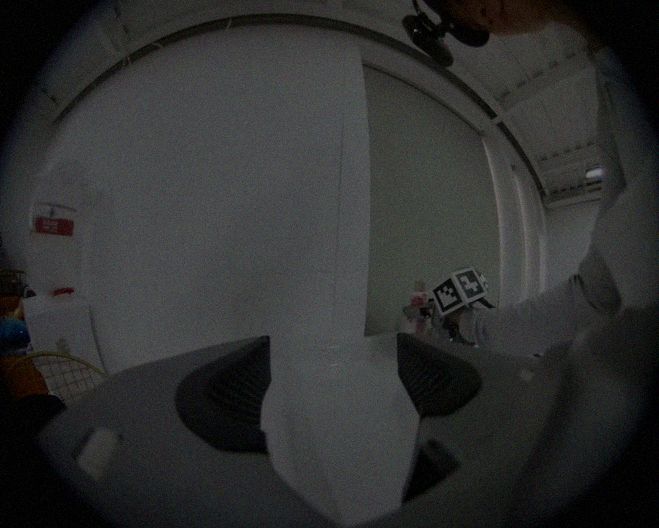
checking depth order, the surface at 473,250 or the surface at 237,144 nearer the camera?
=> surface at 237,144
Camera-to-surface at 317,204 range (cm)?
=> 39.4
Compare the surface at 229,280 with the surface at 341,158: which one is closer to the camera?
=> surface at 229,280
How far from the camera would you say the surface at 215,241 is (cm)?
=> 33.3
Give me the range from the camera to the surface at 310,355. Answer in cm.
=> 34.1
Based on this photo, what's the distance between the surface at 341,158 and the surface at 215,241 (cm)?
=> 41.8
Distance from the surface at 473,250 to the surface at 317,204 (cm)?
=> 103.0
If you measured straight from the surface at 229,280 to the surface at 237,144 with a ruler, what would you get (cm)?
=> 38.7
